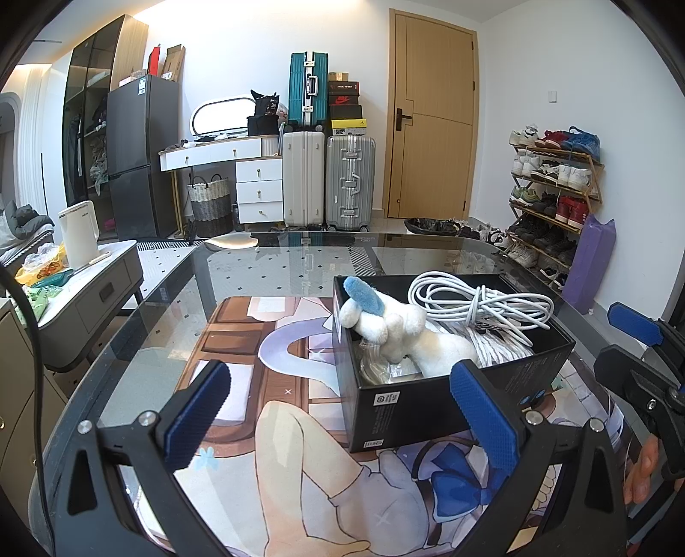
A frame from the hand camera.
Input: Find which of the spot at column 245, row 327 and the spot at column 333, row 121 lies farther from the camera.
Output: spot at column 333, row 121
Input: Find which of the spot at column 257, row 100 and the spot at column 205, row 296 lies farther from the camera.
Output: spot at column 257, row 100
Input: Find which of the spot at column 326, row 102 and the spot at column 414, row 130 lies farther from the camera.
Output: spot at column 414, row 130
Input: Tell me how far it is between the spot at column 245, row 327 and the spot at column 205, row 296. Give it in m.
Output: 0.11
